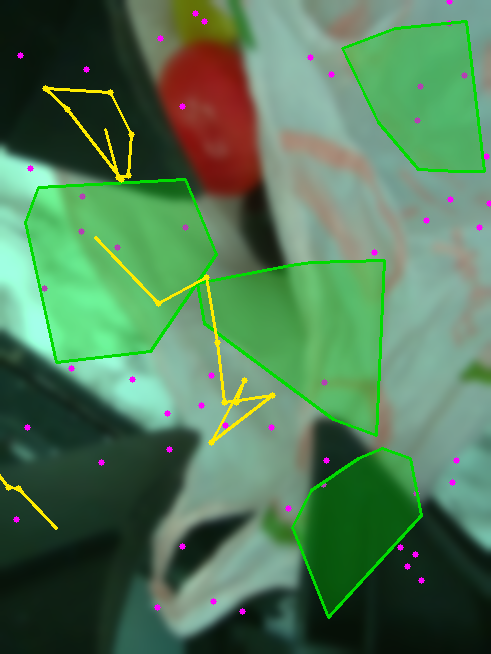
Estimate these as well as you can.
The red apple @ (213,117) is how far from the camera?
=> 0.211 m
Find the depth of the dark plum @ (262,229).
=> 0.246 m
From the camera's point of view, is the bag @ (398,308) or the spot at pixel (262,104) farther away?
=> The bag @ (398,308)
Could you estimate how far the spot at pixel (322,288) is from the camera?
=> 0.148 m
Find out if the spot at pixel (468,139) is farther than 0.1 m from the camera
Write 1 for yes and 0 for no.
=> 1
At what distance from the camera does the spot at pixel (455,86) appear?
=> 0.185 m
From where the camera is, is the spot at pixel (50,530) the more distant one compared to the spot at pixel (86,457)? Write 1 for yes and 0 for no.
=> 0
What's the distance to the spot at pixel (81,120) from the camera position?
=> 0.092 m
